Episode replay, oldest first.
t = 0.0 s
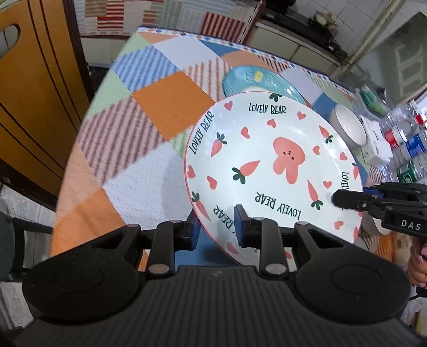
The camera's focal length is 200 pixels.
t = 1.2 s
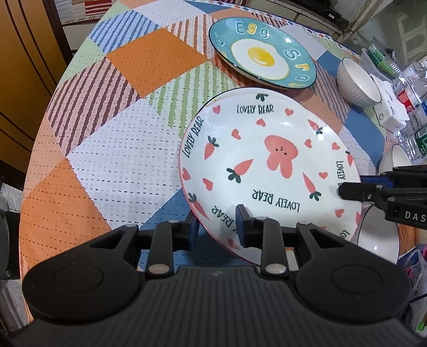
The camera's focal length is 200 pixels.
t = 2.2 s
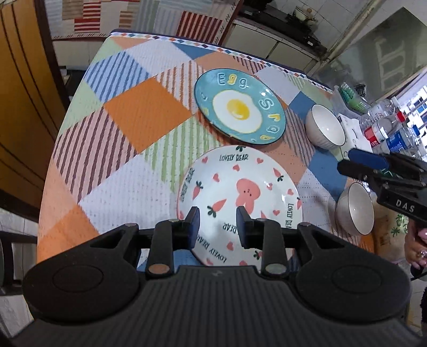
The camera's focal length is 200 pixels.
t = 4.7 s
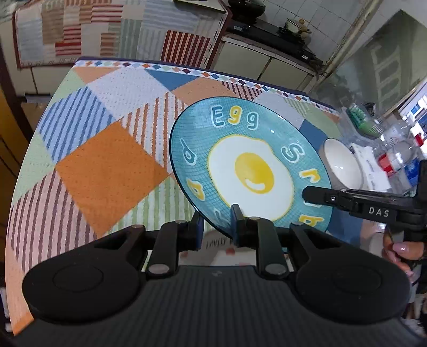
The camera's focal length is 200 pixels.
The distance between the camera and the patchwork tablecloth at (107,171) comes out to 237mm.
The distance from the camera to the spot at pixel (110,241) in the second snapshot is 76mm.
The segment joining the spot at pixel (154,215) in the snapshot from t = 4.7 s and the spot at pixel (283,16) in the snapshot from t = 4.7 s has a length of 1663mm.
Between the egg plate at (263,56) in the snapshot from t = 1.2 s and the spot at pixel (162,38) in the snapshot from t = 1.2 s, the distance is 179mm.
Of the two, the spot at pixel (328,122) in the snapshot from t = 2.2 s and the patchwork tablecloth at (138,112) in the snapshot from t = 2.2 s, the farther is the spot at pixel (328,122) in the snapshot from t = 2.2 s.
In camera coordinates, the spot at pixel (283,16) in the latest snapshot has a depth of 1174mm.
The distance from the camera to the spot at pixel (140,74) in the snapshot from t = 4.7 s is 355mm.
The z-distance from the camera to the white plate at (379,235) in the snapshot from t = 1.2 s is 202mm.
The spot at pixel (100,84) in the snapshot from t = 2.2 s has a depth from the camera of 318mm.
